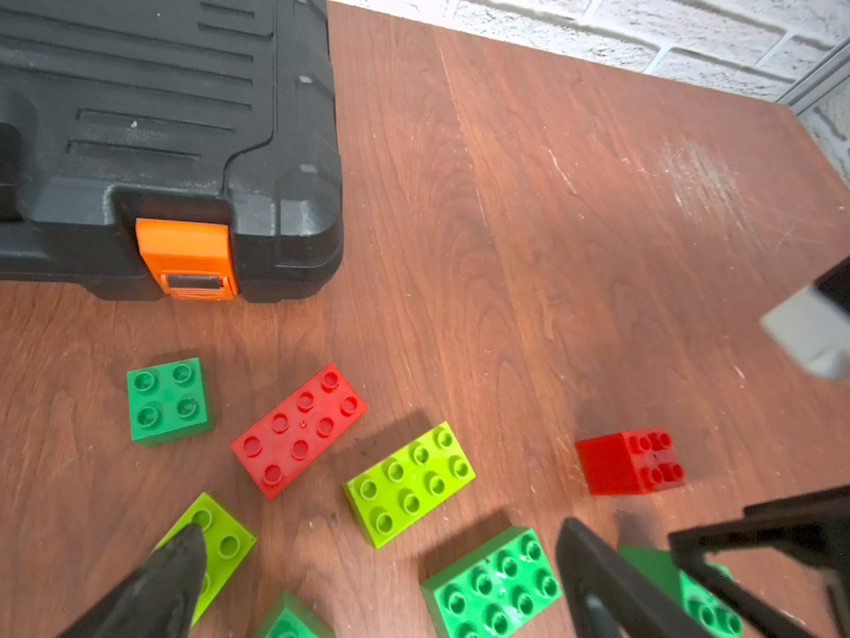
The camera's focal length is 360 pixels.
In a NumPy image array indexed as img[row, col] with row 0 at the top, is the row index of the lime brick at (219, 544) larger than that of the green square?
1) no
2) yes
Answer:
2
Which direction, right or left, would a camera pan that heads toward the green square?
1) right
2) left
Answer:
2
If a banner gradually covered the image from the top down, which of the green square or the lime brick at (219, 544) would be hidden first?
1) the lime brick
2) the green square
Answer:
2
